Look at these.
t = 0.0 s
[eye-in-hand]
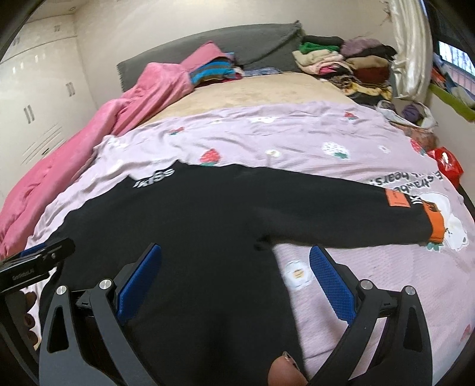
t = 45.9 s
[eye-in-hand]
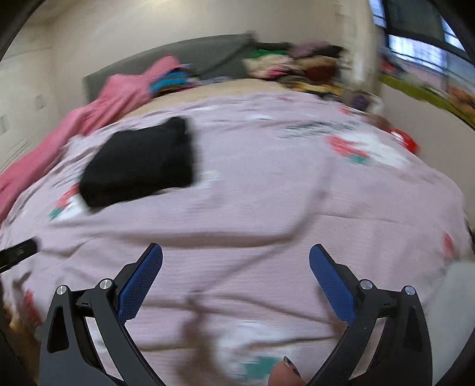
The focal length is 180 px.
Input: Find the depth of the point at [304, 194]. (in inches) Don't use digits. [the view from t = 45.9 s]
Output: Eight inches
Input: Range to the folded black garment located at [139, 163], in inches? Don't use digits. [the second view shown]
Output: Nine inches
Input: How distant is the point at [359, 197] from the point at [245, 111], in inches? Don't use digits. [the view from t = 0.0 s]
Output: Nineteen inches
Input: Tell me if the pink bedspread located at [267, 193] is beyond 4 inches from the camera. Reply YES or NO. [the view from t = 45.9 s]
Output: YES
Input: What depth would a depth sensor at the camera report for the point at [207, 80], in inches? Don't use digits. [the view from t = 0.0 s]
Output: Fifty-three inches
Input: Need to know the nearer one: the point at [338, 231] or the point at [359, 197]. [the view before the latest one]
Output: The point at [338, 231]
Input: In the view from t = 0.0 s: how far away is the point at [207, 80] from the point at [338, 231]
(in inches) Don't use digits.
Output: Sixty-three inches
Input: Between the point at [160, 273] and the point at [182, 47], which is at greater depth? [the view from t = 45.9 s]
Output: The point at [182, 47]
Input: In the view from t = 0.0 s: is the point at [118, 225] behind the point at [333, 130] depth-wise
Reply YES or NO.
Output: NO
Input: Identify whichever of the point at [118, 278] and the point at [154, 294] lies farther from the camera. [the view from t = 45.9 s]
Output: The point at [154, 294]
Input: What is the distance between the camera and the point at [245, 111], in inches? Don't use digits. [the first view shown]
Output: Twenty-three inches
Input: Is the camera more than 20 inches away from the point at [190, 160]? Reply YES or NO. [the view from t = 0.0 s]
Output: NO
